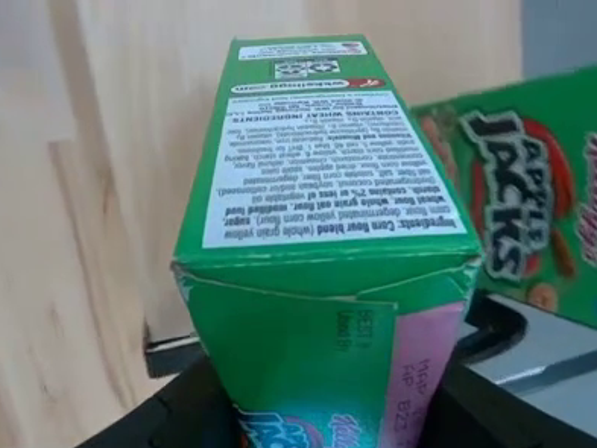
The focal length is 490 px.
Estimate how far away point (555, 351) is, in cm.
153.1
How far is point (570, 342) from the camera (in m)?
1.54
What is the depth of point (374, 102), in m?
0.10
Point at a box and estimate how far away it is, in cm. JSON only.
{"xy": [328, 249], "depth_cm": 6.1}
